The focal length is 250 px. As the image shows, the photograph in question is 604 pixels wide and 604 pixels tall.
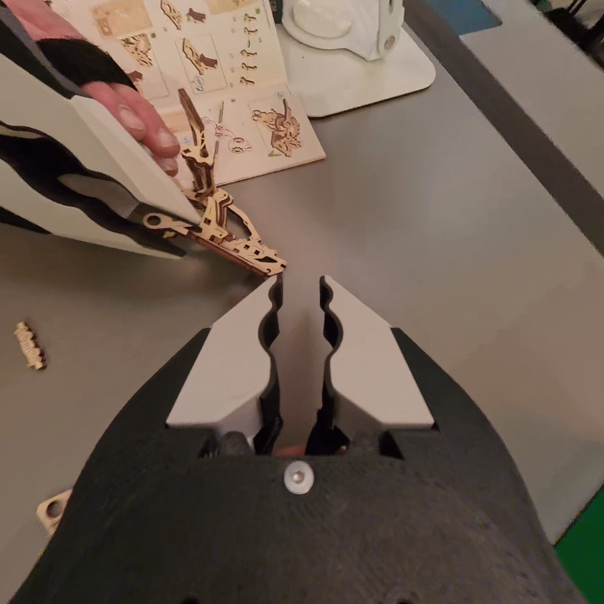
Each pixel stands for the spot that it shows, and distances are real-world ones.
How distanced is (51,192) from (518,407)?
0.987 ft

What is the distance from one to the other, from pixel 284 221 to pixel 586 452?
10.16 inches

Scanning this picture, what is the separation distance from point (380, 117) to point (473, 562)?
297mm

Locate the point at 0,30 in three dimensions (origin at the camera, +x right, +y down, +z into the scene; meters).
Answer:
(-0.108, -0.098, 0.091)

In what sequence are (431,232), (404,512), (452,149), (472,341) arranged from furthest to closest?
(452,149)
(431,232)
(472,341)
(404,512)

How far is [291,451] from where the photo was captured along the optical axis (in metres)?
0.152

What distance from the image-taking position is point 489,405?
169mm

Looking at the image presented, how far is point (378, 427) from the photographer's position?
0.063 m

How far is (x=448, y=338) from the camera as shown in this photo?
18.1 centimetres

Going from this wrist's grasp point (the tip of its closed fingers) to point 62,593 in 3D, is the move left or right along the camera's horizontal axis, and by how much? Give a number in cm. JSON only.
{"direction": "left", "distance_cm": 3.5}

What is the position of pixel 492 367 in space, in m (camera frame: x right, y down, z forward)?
(0.133, 0.046, 0.177)

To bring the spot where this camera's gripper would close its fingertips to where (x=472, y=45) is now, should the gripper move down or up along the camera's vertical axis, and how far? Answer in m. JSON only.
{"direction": "up", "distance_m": 0.274}

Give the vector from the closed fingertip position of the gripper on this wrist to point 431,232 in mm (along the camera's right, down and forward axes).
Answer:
(105, -42, 54)

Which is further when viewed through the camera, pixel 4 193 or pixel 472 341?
pixel 472 341

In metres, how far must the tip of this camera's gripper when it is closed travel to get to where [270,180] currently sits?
0.105

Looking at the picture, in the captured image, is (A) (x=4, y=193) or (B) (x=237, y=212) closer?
(A) (x=4, y=193)

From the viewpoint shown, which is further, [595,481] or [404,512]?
[595,481]

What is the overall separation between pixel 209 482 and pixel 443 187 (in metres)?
0.261

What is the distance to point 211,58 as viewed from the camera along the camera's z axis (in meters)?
0.212

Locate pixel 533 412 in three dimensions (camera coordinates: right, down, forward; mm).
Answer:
(155, 74, 170)

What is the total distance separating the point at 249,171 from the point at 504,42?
34.7 cm

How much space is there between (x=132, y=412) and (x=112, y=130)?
12.1cm

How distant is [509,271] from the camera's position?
0.661 feet

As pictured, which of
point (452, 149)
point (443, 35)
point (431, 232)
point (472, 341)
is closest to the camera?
point (472, 341)

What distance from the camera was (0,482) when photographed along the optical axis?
5.33 inches

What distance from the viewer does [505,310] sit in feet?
0.627

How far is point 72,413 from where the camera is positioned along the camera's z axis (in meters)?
0.148
